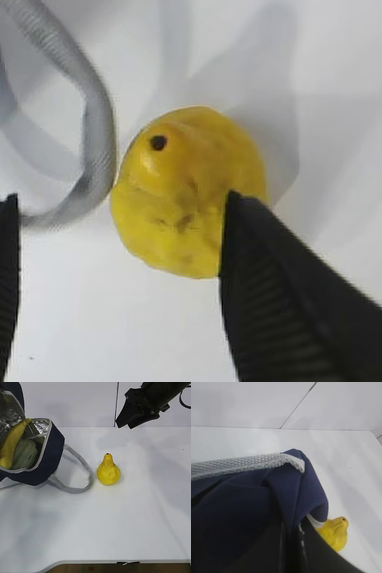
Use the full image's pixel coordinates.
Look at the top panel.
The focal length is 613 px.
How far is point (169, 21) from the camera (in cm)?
33.2
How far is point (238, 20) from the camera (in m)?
0.317
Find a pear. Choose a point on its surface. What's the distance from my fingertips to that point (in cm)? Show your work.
Where the fingertips would meet: at (117, 238), depth ~ 12.1 cm
Pear: at (189, 189), depth ~ 24.3 cm
Forward = object depth - fingertip depth = 24.3 - 12.1 = 12.2 cm
Right of the fingertips ~ 2.8 cm
Down from the fingertips ~ 0.6 cm
Straight-line distance = sqrt(forward**2 + right**2 + down**2) = sqrt(12.2**2 + 2.8**2 + 0.6**2) = 12.5 cm
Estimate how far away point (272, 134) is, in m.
0.302
